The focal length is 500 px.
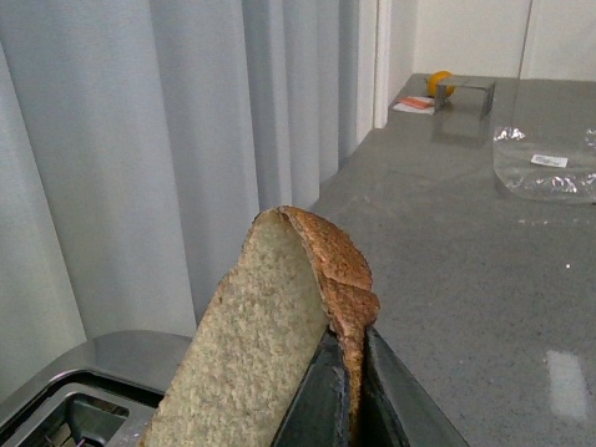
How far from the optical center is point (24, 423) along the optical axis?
23.1cm

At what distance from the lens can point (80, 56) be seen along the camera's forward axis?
0.377 meters

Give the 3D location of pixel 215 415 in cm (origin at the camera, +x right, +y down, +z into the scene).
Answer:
(-1.9, 4.4, 11.3)

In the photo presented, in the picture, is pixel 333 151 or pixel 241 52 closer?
pixel 241 52

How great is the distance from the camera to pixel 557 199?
30.25 inches

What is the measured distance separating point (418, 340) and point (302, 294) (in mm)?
432

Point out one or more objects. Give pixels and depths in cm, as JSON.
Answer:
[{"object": "bread", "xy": [251, 359], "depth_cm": 11.3}]

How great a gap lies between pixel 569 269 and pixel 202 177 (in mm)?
456

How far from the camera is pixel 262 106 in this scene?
24.32 inches

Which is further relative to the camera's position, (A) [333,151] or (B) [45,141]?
(A) [333,151]

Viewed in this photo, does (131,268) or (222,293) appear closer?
(222,293)

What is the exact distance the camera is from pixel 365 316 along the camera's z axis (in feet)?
0.310

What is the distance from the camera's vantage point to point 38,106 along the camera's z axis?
387 millimetres

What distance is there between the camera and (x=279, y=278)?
11.7 centimetres

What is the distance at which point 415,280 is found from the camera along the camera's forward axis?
23.58 inches

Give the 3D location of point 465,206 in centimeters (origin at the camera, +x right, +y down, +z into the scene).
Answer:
(25.9, -2.7, 76.9)

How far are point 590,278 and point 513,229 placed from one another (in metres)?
0.130

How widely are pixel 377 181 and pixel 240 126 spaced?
37.1 centimetres
